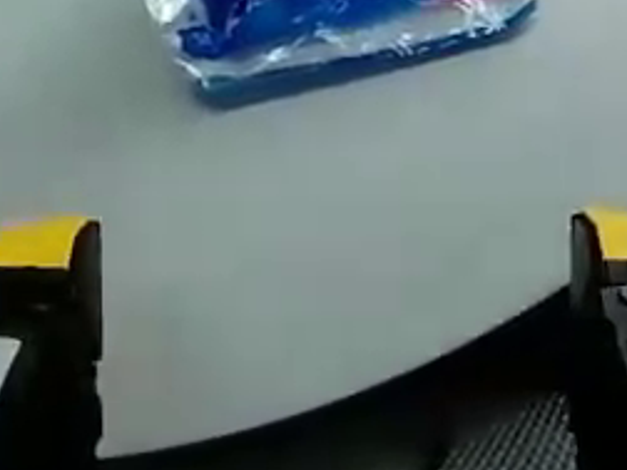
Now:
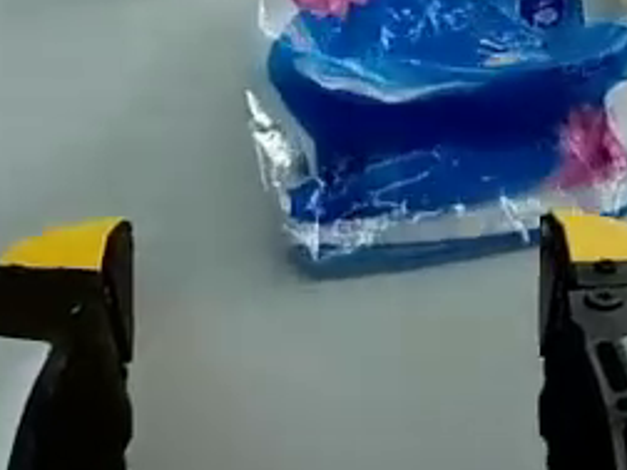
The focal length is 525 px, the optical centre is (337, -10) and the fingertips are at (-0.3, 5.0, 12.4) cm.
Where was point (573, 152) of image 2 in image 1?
out of view
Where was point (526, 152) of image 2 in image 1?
out of view
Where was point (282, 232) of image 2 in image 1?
[179, 69]
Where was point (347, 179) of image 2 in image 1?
[234, 22]
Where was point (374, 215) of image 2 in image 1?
[262, 46]
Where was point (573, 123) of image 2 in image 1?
out of view
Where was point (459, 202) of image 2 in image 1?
[338, 24]
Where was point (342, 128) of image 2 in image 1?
out of view
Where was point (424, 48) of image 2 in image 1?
out of view
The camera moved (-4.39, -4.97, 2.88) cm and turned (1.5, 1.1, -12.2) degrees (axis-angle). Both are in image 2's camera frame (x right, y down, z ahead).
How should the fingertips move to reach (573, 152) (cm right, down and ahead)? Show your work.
Match in image 1: out of view, so can't triangulate
Depth by eye ≈ 16.5 cm
Right of the camera ≈ 8.3 cm
Down from the camera ≈ 5.7 cm
From the fingertips = (right, down, depth) − fingertips = (8.3, 5.7, 16.5) − (-0.3, 5.0, 12.4) = (8.6, 0.7, 4.1) cm
Is that point where the fingertips would close? no
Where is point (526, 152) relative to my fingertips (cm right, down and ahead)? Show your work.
Match in image 1: out of view, so can't triangulate
Depth by eye ≈ 16.2 cm
Right of the camera ≈ 6.3 cm
Down from the camera ≈ 5.4 cm
From the fingertips = (right, down, depth) − fingertips = (6.3, 5.4, 16.2) − (-0.3, 5.0, 12.4) = (6.6, 0.4, 3.8) cm
Is that point where the fingertips would close? no
